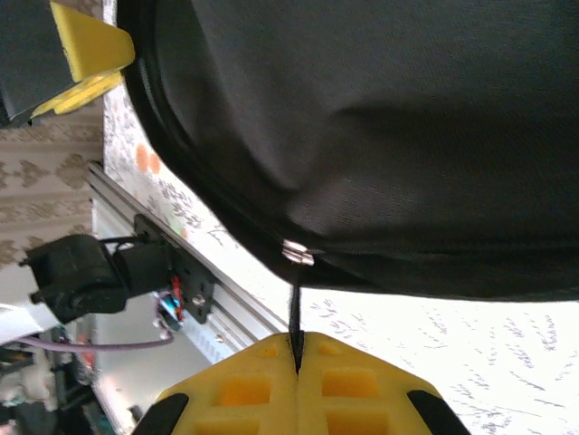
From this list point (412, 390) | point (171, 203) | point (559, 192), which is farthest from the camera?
point (171, 203)

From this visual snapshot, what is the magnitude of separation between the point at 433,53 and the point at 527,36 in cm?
3.4

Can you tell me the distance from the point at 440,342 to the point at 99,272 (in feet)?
1.080

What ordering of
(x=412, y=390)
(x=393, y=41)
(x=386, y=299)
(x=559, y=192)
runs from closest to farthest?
(x=412, y=390), (x=559, y=192), (x=393, y=41), (x=386, y=299)

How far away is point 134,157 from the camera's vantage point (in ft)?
1.675

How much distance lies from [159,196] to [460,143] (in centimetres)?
40.8

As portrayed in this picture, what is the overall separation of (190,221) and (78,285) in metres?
0.134

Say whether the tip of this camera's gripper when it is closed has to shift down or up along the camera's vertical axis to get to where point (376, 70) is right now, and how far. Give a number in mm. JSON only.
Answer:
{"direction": "up", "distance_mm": 102}

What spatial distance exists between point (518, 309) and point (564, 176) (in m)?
0.092

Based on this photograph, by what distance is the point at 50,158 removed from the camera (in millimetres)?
606

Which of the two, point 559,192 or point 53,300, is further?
point 53,300

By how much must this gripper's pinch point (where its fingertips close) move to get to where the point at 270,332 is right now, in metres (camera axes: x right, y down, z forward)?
(-0.023, 0.078, 0.257)

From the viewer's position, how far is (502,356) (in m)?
0.202

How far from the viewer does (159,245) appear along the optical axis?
0.454 metres

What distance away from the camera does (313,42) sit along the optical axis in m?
0.167

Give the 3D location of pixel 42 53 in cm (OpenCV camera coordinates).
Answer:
(-11.9, -7.8, 16.6)

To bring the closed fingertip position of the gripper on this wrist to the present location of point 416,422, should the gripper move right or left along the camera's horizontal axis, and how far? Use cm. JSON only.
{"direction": "right", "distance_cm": 1.8}

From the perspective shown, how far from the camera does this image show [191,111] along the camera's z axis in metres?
0.192

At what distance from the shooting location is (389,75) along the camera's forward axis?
15.8cm

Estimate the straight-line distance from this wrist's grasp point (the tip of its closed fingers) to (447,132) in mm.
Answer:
112

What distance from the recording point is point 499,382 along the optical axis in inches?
8.05

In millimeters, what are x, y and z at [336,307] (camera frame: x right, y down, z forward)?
(36, 72, 283)

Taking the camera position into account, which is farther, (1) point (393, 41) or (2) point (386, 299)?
(2) point (386, 299)

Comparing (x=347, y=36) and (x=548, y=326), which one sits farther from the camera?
(x=548, y=326)

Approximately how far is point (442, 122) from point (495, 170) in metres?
0.029

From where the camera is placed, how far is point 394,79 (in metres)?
0.157

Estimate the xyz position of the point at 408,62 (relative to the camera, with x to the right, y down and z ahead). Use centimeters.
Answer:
(5.1, -6.8, 15.4)
